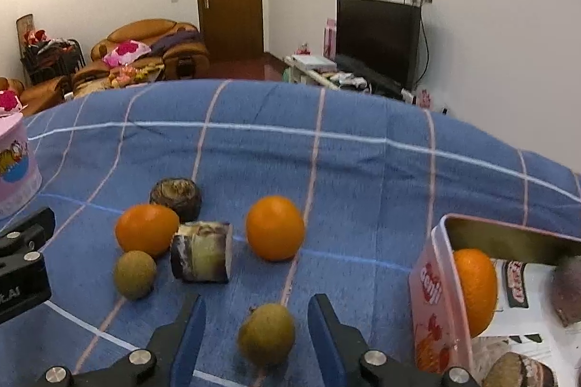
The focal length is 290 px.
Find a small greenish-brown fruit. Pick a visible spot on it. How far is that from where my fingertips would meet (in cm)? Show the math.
Where the fingertips would meet: pixel (257, 306), depth: about 12.9 cm
Small greenish-brown fruit: pixel (267, 334), depth: about 11.9 cm
Ahead = object depth - fingertip depth = 11.9 - 12.9 = -1.0 cm
Right of the fingertips: about 0.4 cm
Down from the fingertips: about 1.0 cm
Straight-line distance = sqrt(ahead^2 + right^2 + down^2) = sqrt((-1.0)^2 + 0.4^2 + 1.0^2) = 1.5 cm
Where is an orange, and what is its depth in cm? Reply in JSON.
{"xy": [476, 291], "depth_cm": 10.5}
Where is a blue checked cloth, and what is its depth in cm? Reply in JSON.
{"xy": [370, 165], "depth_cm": 19.0}
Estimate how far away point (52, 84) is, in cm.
232.8
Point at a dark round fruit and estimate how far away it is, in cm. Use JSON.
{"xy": [175, 192], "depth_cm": 19.5}
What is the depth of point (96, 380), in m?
0.063
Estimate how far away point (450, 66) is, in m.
0.963
